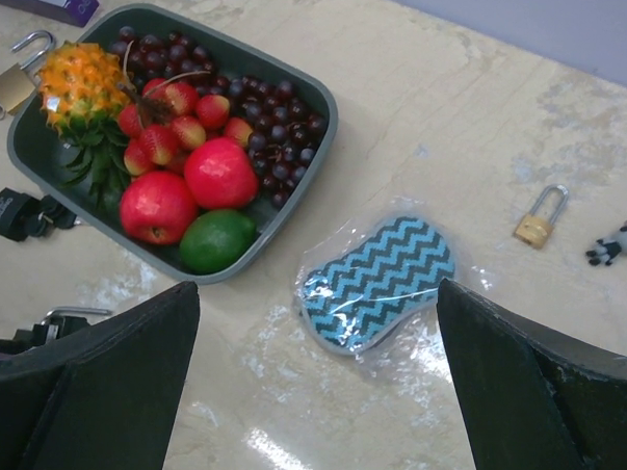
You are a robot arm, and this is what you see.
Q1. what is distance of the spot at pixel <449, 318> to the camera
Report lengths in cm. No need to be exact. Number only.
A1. 13

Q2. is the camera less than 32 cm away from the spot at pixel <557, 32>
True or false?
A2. false

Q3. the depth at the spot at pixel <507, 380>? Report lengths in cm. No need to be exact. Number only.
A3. 9

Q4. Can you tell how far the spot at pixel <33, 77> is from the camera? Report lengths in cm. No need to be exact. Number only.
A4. 58

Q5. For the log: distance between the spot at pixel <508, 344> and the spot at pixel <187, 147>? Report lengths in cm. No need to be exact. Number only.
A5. 40

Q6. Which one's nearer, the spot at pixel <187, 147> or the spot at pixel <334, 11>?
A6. spot at pixel <187, 147>

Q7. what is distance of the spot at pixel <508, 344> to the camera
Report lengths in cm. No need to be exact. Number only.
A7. 9

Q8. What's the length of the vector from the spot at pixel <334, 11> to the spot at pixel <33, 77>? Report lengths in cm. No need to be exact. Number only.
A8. 43

